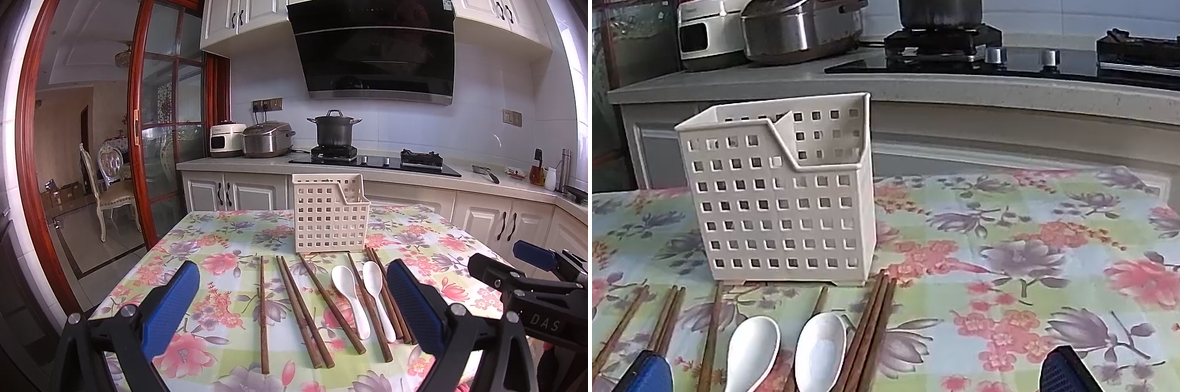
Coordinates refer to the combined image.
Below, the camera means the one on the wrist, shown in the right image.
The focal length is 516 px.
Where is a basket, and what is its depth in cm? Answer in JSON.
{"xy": [784, 192], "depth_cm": 40.4}
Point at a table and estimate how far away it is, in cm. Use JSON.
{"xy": [1105, 338], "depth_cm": 33.3}
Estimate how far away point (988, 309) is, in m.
0.39
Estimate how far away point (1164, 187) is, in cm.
70.2
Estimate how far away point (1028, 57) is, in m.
0.94
